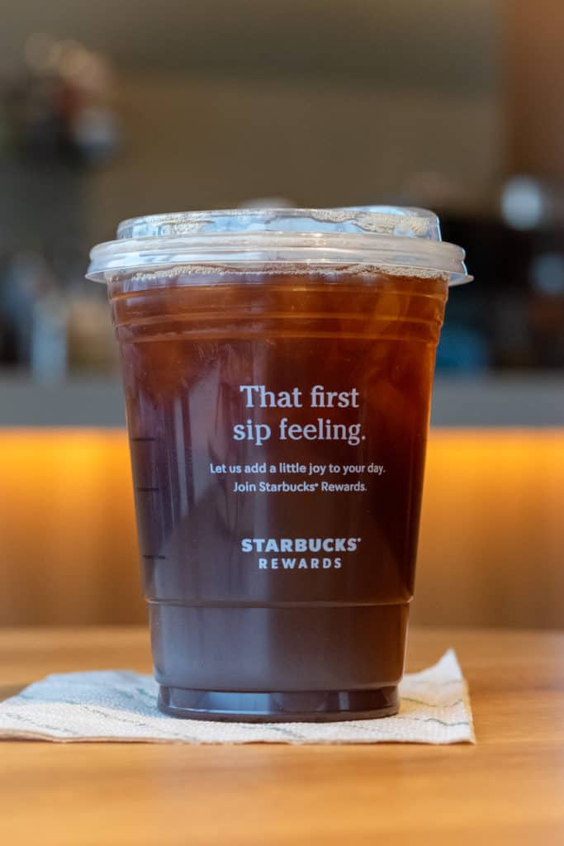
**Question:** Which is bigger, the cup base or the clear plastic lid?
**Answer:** the clear plastic lid

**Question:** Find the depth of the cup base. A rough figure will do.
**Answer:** about 48 cm

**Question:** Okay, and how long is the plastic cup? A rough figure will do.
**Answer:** about 13 cm

